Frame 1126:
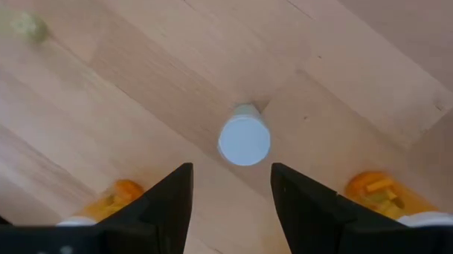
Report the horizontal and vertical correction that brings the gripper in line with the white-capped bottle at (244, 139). 3 millimetres to the right, 11 millimetres up
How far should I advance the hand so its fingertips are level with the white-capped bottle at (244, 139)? 13 millimetres
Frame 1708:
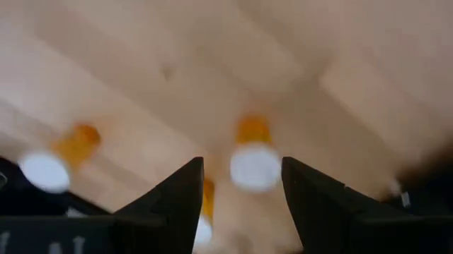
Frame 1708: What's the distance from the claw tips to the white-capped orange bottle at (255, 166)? 86 millimetres
